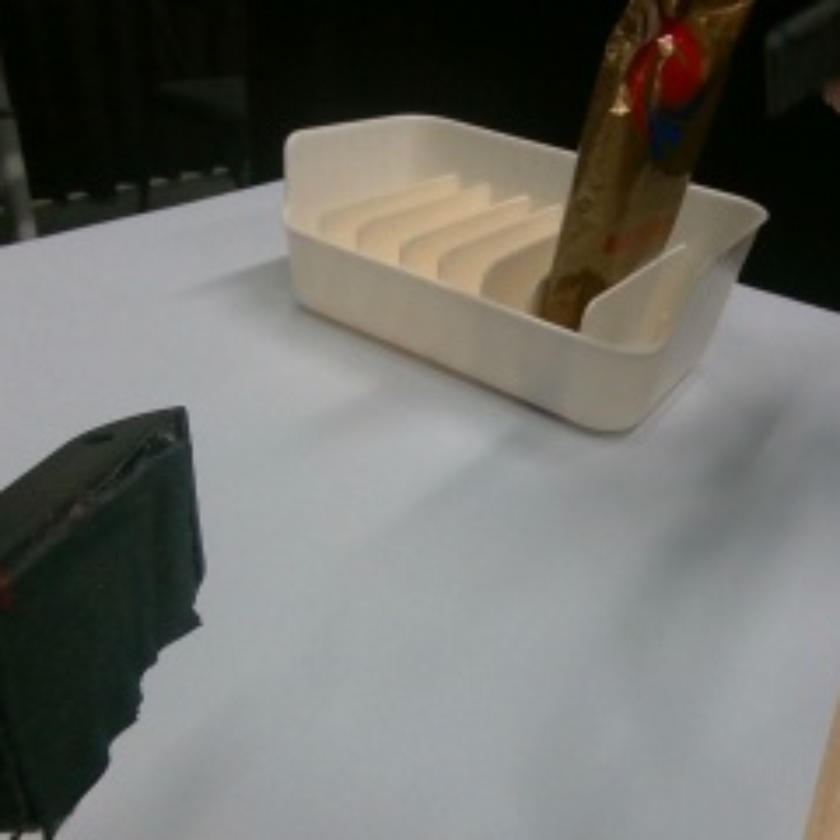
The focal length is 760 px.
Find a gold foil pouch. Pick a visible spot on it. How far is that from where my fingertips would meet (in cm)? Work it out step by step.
Where the fingertips would meet: at (541, 470), depth ≈ 11.4 cm
Gold foil pouch: at (670, 47), depth ≈ 29.9 cm
Forward = object depth - fingertip depth = 29.9 - 11.4 = 18.5 cm
Right of the fingertips ≈ 6.7 cm
Down from the fingertips ≈ -15.5 cm
Total distance = sqrt(forward^2 + right^2 + down^2) = sqrt(18.5^2 + 6.7^2 + (-15.5)^2) = 25.0 cm
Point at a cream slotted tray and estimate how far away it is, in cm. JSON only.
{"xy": [428, 197], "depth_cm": 45.2}
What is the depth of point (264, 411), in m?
0.345
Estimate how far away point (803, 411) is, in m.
0.406
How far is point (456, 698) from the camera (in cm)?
22.8
